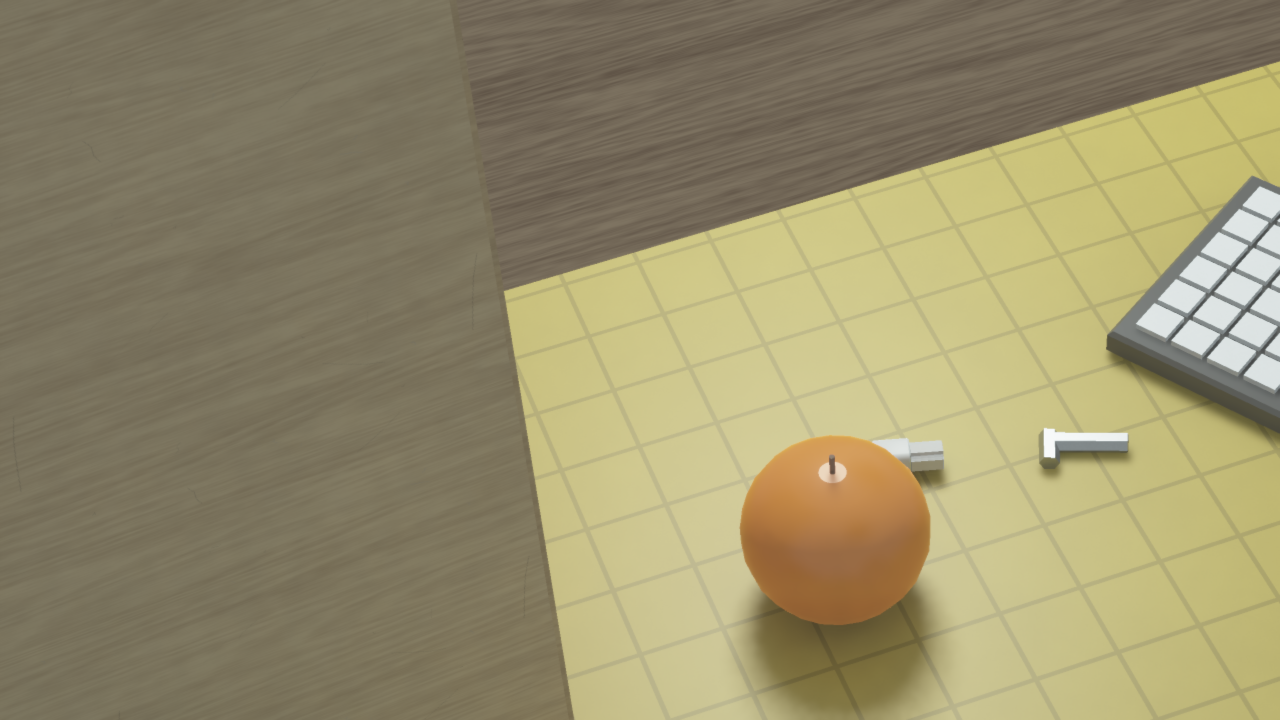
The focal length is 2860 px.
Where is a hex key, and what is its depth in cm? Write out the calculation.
Pixel: (1078, 444)
Edge pixels: (1039, 449), (1128, 449)
Size in the image = 1128 − 1039 = 89 px
Physical size ≈ 4.0 cm
Distance = focal length × physical size ÷ size in the image = 2860 × 4.0 ÷ 89 = 128.5 cm
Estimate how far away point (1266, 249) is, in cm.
135.3
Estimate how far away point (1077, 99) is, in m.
2.74
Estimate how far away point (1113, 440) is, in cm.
129.1
